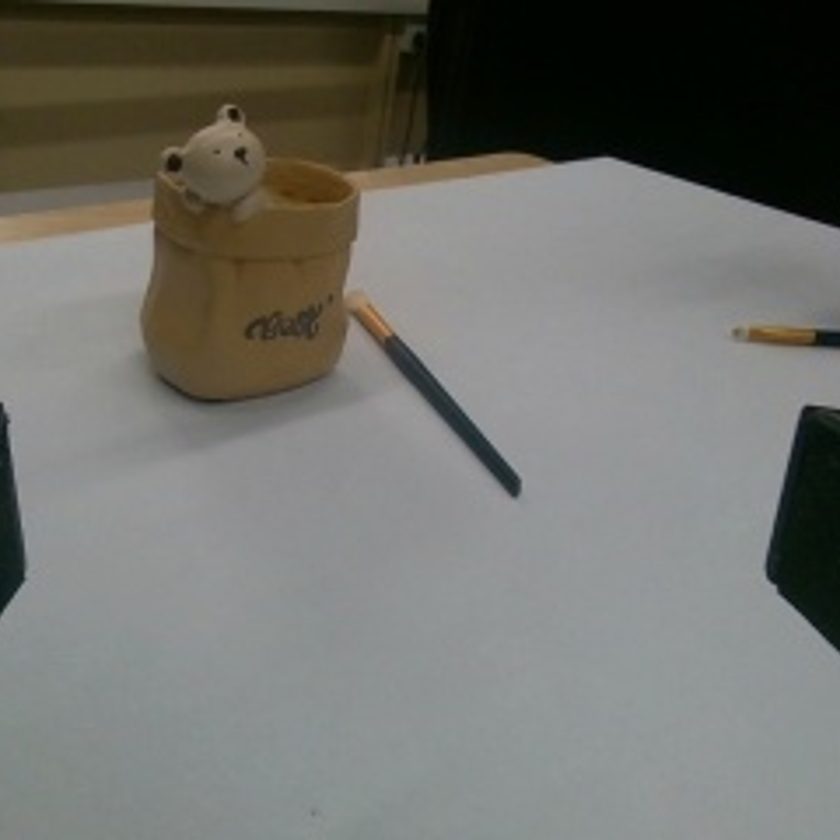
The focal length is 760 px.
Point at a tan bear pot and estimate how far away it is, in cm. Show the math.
Pixel: (250, 278)
Endpoints: (236, 400), (262, 142)
Span in the image = √((262 − 236)² + (400 − 142)²) = 259 px
Real span ≈ 9.4 cm
Distance from the camera = focal length × real span ÷ span in the image = 760 × 9.4 ÷ 259 = 27.6 cm
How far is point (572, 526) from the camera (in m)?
0.250
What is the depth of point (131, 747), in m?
0.172
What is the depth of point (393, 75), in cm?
184.7
